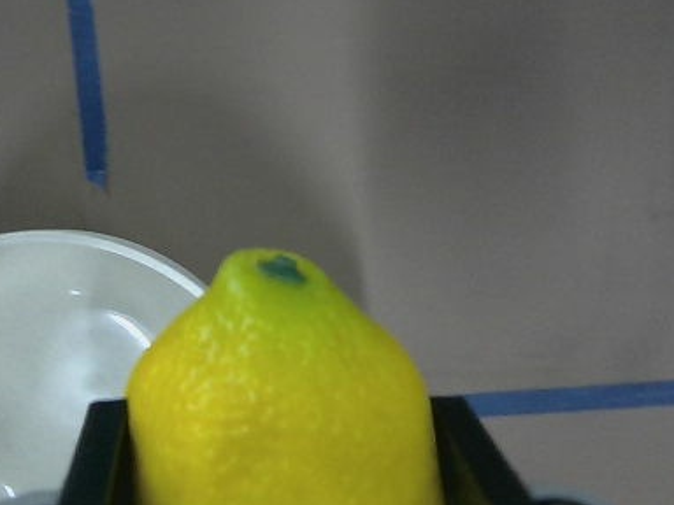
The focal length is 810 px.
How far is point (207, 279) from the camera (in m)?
0.317
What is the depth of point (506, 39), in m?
0.300
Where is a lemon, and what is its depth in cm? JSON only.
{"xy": [285, 435], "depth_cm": 12.7}
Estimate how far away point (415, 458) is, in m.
0.134
